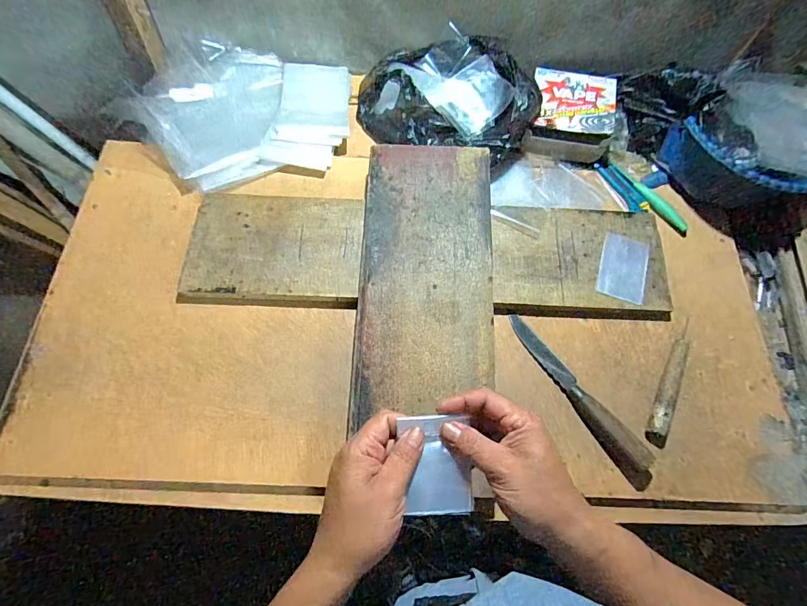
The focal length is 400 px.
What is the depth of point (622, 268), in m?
0.584
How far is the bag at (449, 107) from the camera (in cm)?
66.0
